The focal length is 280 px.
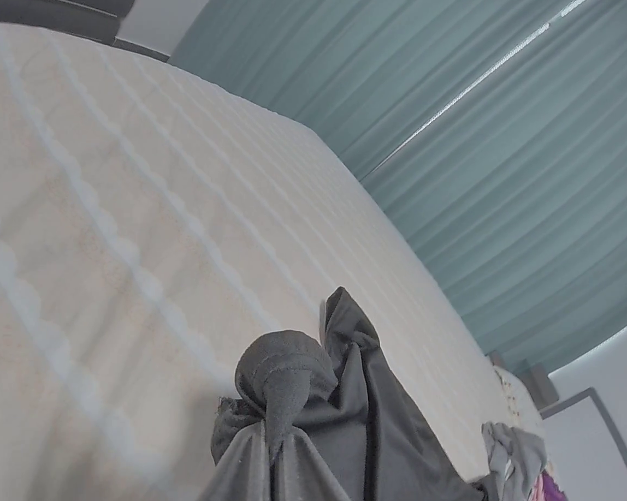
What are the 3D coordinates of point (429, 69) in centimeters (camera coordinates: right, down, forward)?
(62.8, -96.2, 134.9)

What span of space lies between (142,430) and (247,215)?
0.253m

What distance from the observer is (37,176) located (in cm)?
14.1

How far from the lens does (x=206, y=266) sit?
22.2 centimetres

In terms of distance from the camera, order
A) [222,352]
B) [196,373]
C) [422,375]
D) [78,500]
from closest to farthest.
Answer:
1. [78,500]
2. [196,373]
3. [222,352]
4. [422,375]

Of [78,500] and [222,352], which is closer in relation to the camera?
[78,500]

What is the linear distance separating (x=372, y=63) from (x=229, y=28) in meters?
1.020

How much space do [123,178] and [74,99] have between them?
0.423ft

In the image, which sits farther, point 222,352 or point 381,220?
point 381,220

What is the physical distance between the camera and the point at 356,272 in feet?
1.587

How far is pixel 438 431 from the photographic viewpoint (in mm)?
360

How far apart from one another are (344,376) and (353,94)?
162.7 centimetres

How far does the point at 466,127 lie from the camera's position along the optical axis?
1.367 meters

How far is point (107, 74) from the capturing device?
11.42 inches

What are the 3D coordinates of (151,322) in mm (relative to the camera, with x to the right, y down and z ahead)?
(-100, 43, 153)

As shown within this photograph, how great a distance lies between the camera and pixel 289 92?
5.334 feet

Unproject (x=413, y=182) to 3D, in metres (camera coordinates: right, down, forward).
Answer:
(0.548, -0.378, 1.525)

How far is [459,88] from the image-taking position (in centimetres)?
132.8

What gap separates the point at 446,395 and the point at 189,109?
669 mm

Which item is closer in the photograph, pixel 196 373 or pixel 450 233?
pixel 196 373

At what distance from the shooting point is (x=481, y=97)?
1297 millimetres

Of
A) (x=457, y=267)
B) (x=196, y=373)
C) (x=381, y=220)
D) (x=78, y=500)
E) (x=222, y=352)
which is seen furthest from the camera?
(x=457, y=267)

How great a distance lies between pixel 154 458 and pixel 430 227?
164.0 cm
